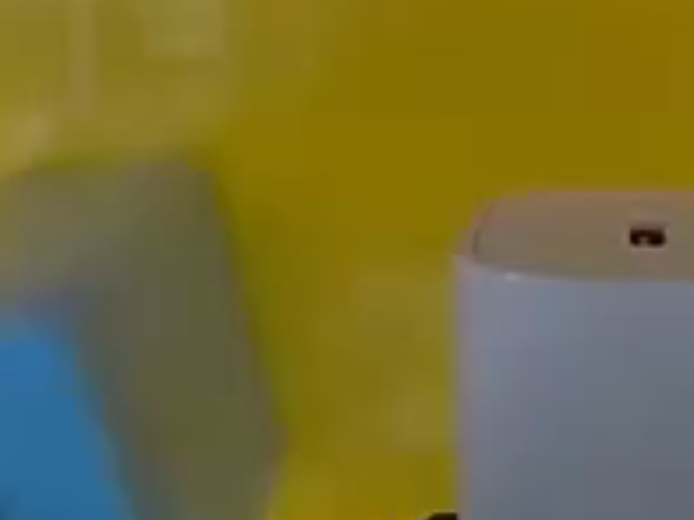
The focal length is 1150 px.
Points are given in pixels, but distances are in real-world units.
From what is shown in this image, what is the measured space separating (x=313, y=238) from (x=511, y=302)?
0.262 ft

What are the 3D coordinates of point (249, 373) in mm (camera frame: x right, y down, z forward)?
(-12, 15, 154)

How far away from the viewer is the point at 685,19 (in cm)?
14.1

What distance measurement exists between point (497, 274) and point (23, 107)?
0.09 m

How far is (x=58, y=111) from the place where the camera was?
15.2cm

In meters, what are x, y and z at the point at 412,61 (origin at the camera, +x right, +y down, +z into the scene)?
(0.009, -0.024, 0.145)

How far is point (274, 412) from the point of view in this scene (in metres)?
0.16

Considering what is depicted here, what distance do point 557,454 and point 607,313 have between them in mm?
11

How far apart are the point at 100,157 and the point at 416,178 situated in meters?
0.04

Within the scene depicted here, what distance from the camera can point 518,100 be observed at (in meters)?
0.15

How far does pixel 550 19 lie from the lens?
14.2 cm

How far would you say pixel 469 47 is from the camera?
0.474ft

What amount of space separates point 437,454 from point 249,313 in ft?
0.11

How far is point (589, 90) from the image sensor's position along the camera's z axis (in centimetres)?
14.5

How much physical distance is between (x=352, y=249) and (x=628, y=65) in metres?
0.04

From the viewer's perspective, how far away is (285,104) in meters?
0.15

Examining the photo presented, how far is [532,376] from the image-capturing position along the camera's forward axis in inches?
3.01

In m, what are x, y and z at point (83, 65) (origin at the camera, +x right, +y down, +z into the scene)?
(-0.030, -0.023, 0.150)
